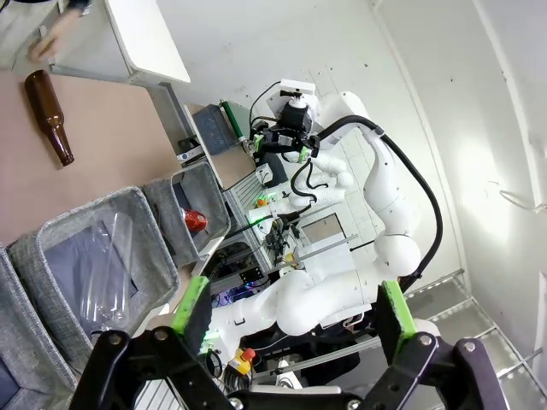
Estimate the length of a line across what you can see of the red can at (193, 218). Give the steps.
True span ≈ 7.2 cm
Edge pixels: (188, 209), (201, 230)
Span in the image = √((201 − 188)² + (230 − 209)²) = 25 px
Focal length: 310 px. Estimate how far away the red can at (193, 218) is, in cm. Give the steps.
Distance = focal length × true span ÷ span in the image = 310 × 7.2 ÷ 25 = 89.3 cm
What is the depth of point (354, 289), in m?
0.801
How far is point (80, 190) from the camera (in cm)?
52.1
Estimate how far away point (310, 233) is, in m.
2.586
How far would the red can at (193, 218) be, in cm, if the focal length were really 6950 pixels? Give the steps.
Distance = focal length × true span ÷ span in the image = 6950 × 7.2 ÷ 25 = 2001.6 cm
